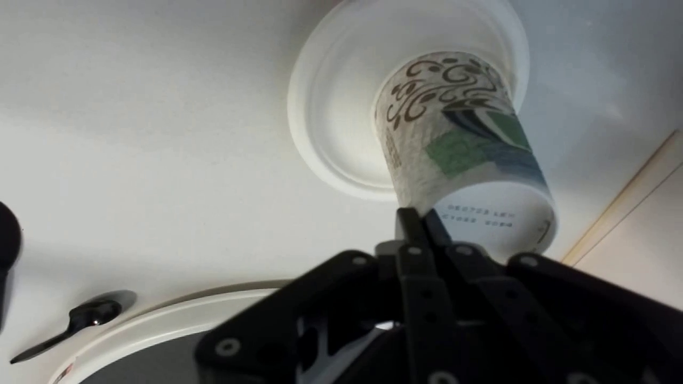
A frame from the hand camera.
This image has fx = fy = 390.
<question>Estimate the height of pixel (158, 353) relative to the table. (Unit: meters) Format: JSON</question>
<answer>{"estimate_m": 0.032}</answer>
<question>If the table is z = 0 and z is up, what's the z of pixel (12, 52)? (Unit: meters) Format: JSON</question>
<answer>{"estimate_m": 0.000}</answer>
